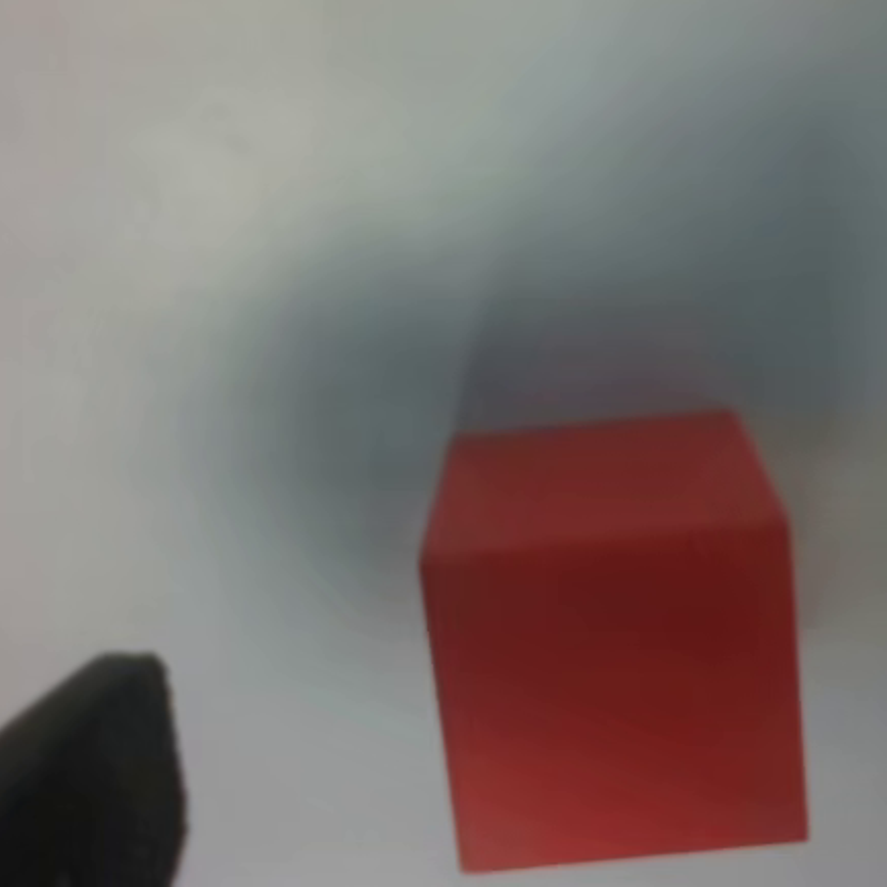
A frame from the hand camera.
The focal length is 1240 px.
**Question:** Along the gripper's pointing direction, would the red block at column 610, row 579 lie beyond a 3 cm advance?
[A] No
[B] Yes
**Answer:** [A]

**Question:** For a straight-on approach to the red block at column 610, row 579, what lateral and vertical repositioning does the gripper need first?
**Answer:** 0.2 cm to the right, 0.7 cm up.

